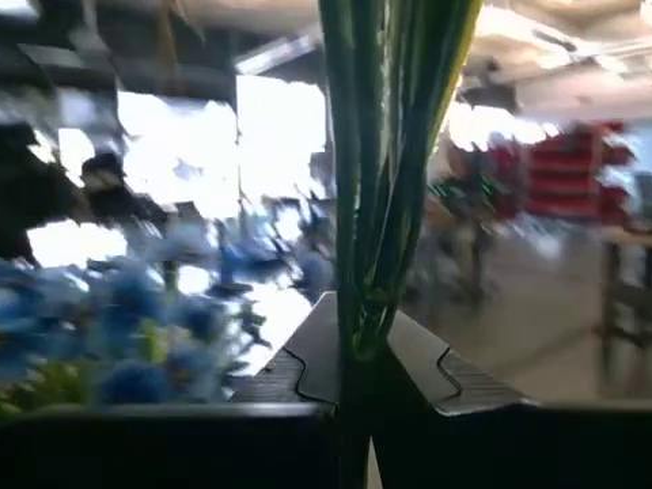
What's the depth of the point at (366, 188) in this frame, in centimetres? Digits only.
7.9

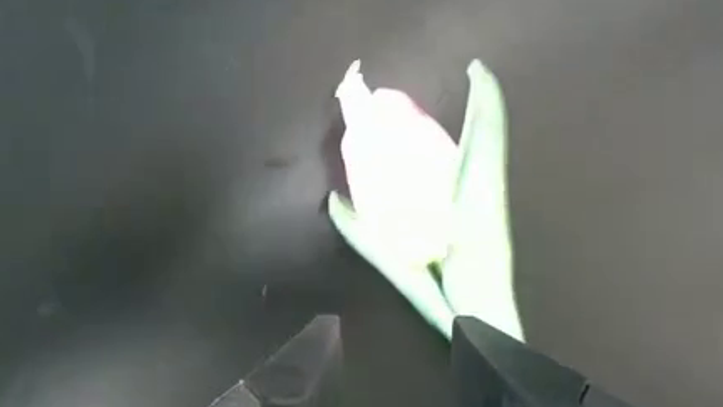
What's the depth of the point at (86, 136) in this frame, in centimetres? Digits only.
15.6

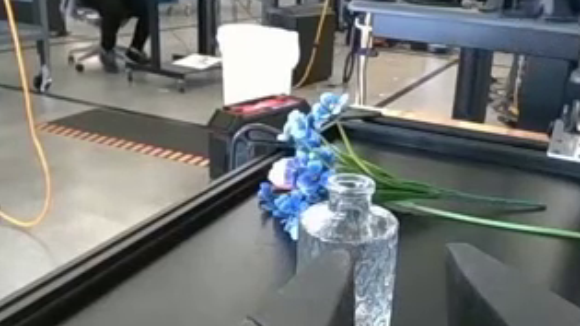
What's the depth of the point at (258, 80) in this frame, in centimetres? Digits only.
321.1

